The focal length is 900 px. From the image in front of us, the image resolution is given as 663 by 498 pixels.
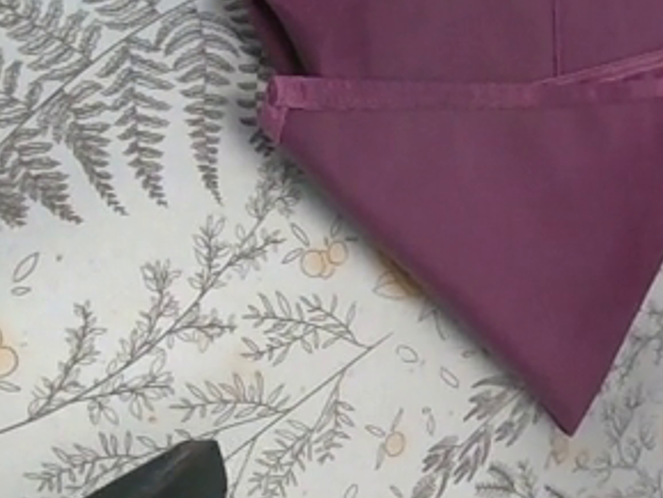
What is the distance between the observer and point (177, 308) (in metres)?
0.273

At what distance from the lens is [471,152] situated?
33.2 cm

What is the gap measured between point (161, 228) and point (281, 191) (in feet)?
0.139

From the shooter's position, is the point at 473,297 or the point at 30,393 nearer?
the point at 30,393

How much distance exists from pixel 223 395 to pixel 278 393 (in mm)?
21

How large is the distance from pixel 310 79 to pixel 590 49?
0.161 metres

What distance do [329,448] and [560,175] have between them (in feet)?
0.488

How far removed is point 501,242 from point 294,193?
0.091 m

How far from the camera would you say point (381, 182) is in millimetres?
301

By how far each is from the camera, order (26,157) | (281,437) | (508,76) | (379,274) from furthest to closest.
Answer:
(508,76) > (379,274) > (281,437) > (26,157)

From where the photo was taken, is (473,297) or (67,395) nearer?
(67,395)

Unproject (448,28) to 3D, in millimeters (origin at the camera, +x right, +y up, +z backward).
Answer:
(42, 76, -323)

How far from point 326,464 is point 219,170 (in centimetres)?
10.6

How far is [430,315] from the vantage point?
335 millimetres

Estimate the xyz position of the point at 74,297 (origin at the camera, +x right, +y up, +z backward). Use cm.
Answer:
(-6.9, -1.4, -25.5)

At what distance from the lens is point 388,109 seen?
0.980 feet

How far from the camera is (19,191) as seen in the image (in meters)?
0.246

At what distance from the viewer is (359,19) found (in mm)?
288

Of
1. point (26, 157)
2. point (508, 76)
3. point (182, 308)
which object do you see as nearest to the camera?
point (26, 157)

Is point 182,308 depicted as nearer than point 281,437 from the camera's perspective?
Yes

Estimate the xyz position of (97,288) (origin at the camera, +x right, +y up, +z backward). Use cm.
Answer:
(-6.4, -1.1, -25.9)

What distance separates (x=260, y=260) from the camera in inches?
11.42

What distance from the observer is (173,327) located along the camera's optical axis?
0.273 m
